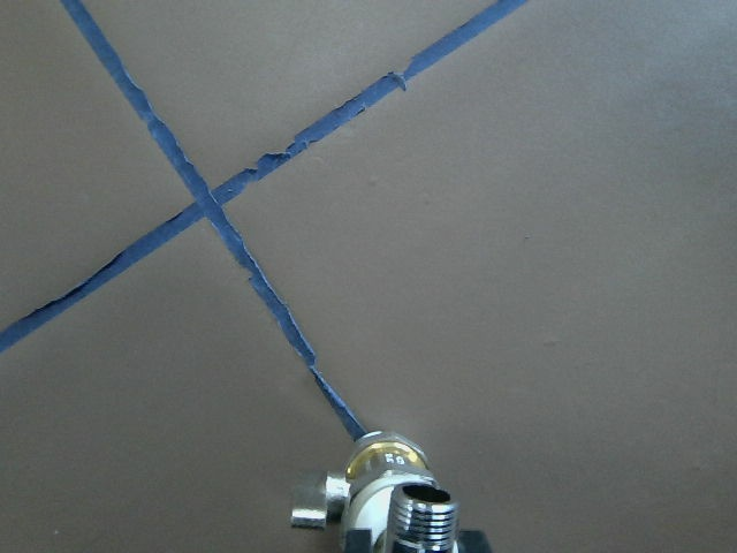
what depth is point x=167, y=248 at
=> ~29.0 cm
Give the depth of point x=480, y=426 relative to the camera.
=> ~27.2 cm
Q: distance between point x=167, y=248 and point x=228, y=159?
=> ~5.9 cm
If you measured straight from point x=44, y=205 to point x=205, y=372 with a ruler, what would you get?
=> ~13.1 cm
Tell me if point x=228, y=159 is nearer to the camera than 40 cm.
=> yes
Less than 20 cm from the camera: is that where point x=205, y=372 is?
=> no
